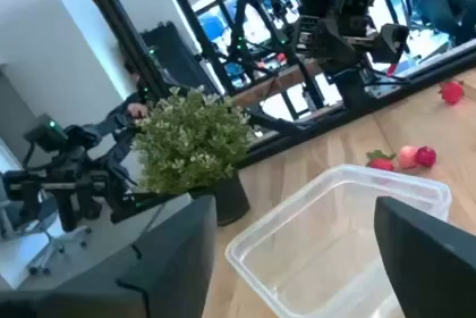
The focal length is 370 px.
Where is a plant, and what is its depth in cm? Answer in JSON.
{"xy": [193, 137], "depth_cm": 50.4}
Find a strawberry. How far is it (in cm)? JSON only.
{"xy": [451, 88], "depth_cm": 59.9}
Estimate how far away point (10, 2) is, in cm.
370.4
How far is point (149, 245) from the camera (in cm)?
7.3
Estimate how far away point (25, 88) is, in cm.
397.2
